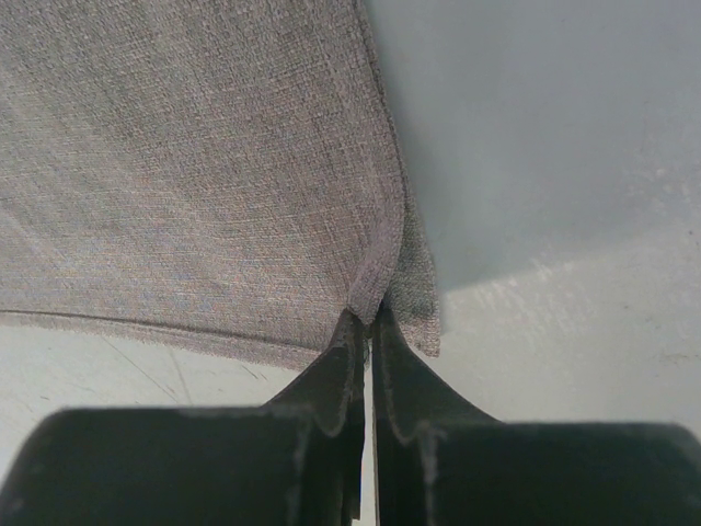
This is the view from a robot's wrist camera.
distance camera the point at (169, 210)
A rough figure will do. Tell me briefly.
Seen from the camera, the point at (169, 210) lies at a depth of 16 cm.
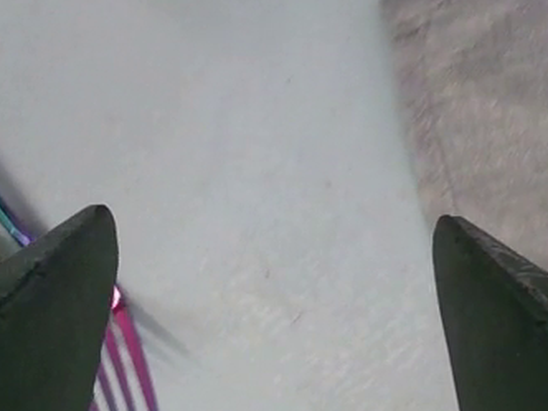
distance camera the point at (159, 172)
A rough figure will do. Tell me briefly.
Seen from the camera, the point at (159, 172) lies at a depth of 21 cm.
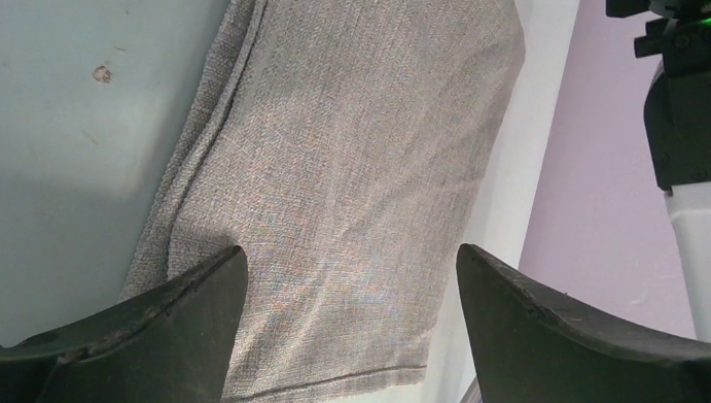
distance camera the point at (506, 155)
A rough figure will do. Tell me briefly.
Seen from the camera, the point at (506, 155) lies at a depth of 43 cm.
